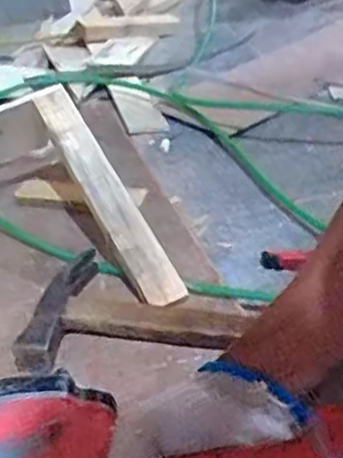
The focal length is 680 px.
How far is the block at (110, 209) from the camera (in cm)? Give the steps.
Edges: (40, 94), (170, 304)
Physical size: about 24.6 cm
Apparent size = sqrt((170 - 40)^2 + (304 - 94)^2) = 247 px
Distance from the camera = focal length * physical size / apparent size = 680 * 24.6 / 247 = 67.7 cm
